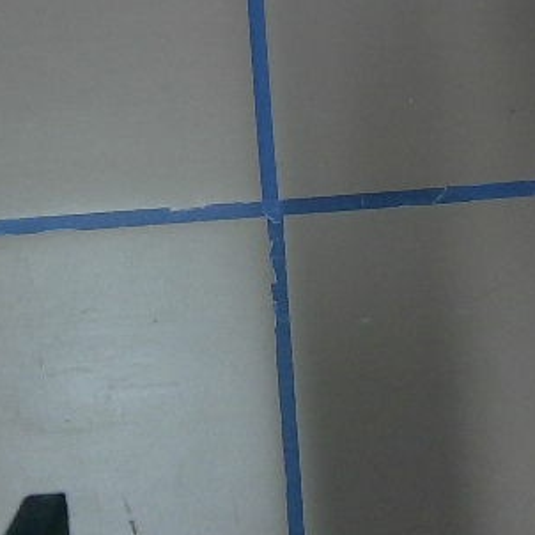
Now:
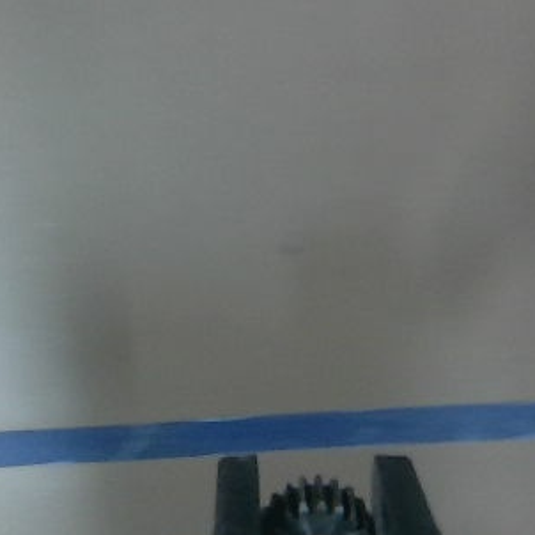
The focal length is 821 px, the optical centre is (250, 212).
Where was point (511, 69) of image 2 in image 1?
[365, 90]
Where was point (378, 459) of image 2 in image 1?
on the gripper
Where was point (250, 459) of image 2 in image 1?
on the gripper
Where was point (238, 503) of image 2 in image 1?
on the gripper
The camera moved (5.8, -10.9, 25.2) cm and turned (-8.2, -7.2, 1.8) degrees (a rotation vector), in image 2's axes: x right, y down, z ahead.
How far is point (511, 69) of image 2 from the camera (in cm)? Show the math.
Same point in image 1: (365, 90)
Lens distortion: small
Corrected for the turn = (365, 90) rotated by (8.2, 7.2, -1.8) degrees = (472, -44)
Disparity in y = -44 - 69 = -113 px
Pixels from centre = -44 - 212 = -256 px
Depth = (focal length · move down - pixels from centre · move ahead) / disparity = (821 · (-10.9) - (-256) · 25.2) / (-113) = (-8948.9 - (-6451.2)) / (-113) = -2497.7 / (-113) = 22.1 cm
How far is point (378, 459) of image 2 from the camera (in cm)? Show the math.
Same point in image 1: it moves with the camera, so can't triangulate
Depth ≈ 15.4 cm
